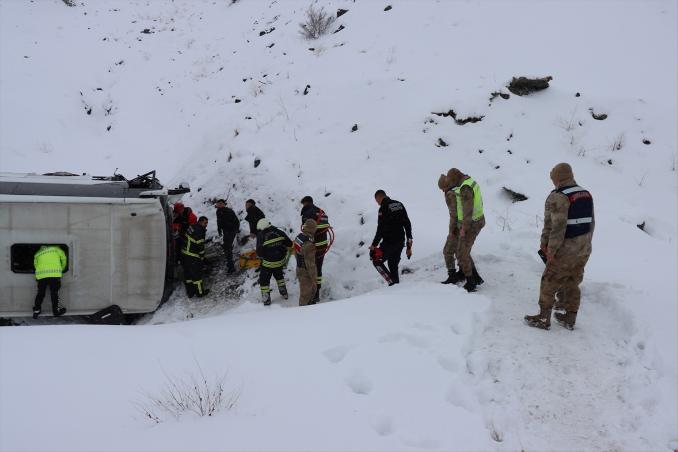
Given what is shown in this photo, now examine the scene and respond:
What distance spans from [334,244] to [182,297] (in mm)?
3467

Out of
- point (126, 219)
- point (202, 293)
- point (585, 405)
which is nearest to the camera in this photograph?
point (585, 405)

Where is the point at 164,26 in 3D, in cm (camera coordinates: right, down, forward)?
(-1006, -1152, 2306)

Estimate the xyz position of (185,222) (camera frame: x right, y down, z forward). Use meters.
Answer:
(-3.53, -0.09, 9.20)

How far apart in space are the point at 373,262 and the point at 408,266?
2.63ft

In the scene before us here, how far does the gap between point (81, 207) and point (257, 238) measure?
3043mm

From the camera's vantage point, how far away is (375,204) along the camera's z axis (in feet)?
28.8

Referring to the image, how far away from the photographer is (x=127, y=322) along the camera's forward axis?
7.89 metres

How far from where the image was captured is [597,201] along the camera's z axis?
8.64 m

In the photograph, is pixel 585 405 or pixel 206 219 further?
pixel 206 219

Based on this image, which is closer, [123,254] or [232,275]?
[123,254]

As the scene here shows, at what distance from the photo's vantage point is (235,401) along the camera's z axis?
11.3 ft

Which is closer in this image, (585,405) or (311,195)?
(585,405)

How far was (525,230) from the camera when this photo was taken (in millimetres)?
7598

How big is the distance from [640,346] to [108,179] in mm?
9362

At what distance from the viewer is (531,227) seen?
25.6 ft

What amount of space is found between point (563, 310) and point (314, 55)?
12.8 metres

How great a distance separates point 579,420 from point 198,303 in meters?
6.96

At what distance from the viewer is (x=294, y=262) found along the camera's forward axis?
8.70m

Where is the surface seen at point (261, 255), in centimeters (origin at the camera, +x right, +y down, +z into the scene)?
(-147, 56, 753)

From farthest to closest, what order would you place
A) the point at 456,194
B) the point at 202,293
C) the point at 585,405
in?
the point at 202,293 > the point at 456,194 > the point at 585,405

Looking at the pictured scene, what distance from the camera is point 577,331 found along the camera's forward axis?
4.86 m

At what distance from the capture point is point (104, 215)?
23.2ft
